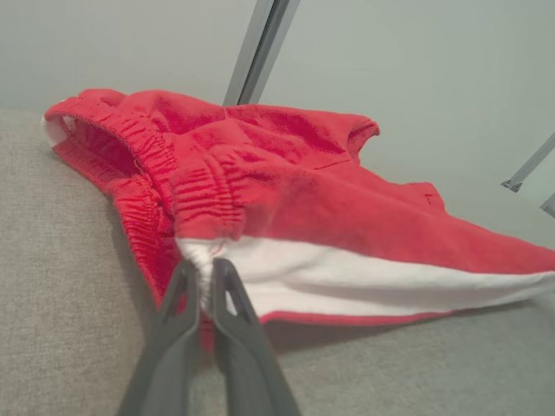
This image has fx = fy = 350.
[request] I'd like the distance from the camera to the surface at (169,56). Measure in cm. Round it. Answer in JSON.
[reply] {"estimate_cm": 54}
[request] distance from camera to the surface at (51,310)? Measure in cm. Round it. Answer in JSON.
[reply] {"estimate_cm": 12}
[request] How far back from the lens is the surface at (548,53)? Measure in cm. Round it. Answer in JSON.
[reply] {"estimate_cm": 93}
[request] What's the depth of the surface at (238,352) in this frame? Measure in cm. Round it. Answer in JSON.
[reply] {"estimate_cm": 7}
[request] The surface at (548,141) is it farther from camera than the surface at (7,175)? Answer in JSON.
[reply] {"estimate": true}
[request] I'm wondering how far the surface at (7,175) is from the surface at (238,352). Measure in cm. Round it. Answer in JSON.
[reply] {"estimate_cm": 17}
